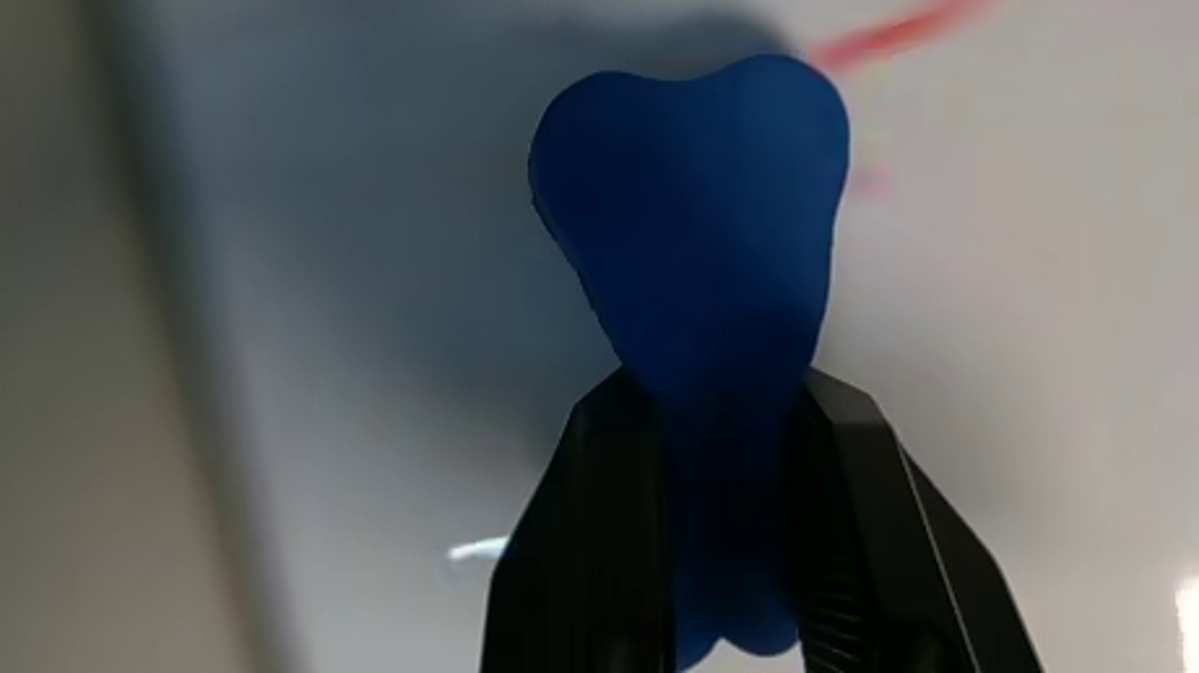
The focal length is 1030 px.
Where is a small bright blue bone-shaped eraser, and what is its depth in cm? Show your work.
Pixel: (687, 196)
Endpoints: (681, 80), (744, 648)
Apparent span = √((744 - 681)² + (648 - 80)²) = 571 px
Real span ≈ 7.4 cm
Depth = focal length × real span / apparent span = 1030 × 7.4 / 571 = 13.3 cm
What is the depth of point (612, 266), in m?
0.122
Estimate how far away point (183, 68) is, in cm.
14.6
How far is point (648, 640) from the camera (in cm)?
8.6
